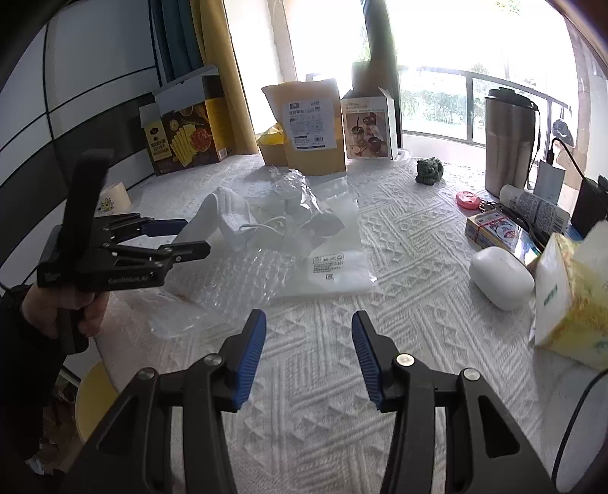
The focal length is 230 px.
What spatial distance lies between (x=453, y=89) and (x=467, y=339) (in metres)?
2.137

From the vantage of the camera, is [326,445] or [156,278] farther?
[156,278]

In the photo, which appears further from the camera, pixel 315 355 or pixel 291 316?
pixel 291 316

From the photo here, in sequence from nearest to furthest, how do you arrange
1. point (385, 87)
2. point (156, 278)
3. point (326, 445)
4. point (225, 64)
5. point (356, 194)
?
point (326, 445), point (156, 278), point (356, 194), point (385, 87), point (225, 64)

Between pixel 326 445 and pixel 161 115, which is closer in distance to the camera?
pixel 326 445

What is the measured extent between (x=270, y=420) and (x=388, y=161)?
17.44 inches

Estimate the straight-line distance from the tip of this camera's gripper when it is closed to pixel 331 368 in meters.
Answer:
0.039

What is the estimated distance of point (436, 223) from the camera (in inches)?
9.37

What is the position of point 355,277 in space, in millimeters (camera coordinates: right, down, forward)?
(41, 20, 196)

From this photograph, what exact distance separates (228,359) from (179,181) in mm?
672

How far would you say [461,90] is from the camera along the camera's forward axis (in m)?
1.236

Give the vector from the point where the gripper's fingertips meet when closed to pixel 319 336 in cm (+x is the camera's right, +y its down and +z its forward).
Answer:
(0.7, 2.1, 2.7)

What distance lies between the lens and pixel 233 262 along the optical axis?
211 millimetres

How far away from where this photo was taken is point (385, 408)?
6.2cm

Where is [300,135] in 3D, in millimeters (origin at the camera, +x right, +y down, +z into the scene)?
(-14, -217, 385)

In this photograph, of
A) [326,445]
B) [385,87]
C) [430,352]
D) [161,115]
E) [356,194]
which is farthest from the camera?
[161,115]

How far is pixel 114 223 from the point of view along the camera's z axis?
7.31 inches

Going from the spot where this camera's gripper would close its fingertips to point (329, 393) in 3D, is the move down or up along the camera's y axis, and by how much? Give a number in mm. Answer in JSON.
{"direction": "down", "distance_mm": 47}

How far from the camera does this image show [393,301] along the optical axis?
16.8 cm

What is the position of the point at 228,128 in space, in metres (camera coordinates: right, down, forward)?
(-0.269, -0.429, 0.677)

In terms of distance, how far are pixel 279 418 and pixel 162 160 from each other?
2.957ft

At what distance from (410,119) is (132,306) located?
2247mm

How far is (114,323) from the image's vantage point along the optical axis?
0.192 m

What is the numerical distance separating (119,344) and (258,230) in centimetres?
19.3

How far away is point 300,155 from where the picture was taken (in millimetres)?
409

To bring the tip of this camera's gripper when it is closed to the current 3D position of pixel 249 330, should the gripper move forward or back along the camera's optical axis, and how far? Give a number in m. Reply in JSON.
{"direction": "back", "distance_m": 0.032}

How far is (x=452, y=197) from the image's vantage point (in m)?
0.278
